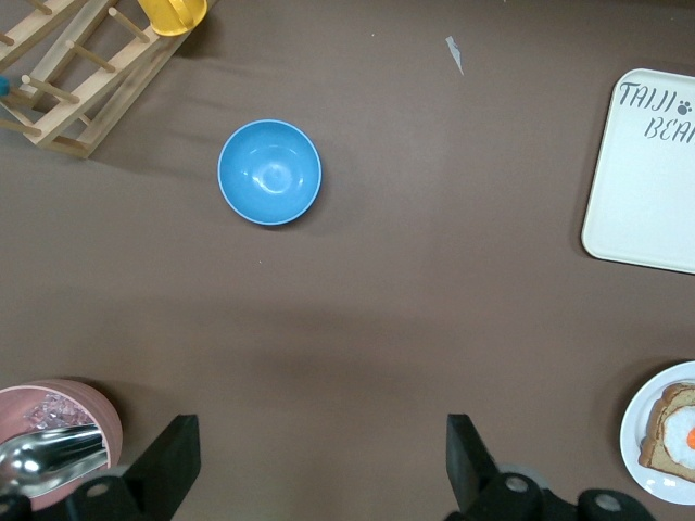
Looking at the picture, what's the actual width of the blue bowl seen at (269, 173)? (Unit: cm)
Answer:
Somewhere near 13.5 centimeters.
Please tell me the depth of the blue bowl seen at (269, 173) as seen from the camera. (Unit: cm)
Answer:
Looks like 57.9 centimeters.
